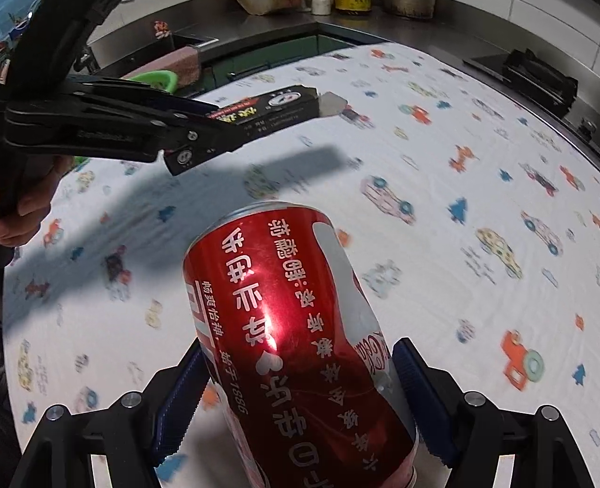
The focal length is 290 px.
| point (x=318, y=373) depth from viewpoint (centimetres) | 7.2 |
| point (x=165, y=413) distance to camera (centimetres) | 6.4 |
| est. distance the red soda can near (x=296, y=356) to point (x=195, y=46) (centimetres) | 80.6 |
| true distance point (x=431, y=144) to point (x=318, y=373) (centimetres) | 27.5 |
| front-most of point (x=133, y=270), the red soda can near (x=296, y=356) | red soda can near (x=296, y=356) |
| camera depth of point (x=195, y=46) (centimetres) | 59.5 |
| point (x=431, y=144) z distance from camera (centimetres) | 27.0 |
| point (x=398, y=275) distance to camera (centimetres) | 18.8 |
